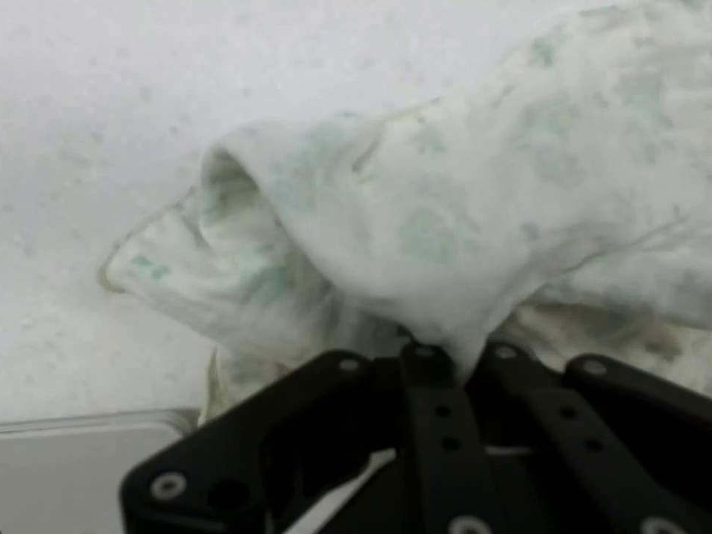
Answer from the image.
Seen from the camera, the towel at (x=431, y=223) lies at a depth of 142 mm.
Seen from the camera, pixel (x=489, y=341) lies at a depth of 136 mm.
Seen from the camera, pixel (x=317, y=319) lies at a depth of 152 mm.
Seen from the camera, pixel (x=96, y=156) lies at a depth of 161 mm.
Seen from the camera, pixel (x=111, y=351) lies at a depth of 186 mm.
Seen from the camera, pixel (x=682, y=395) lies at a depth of 113 mm.
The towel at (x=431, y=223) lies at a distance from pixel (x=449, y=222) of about 5 mm.
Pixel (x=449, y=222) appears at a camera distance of 142 mm.
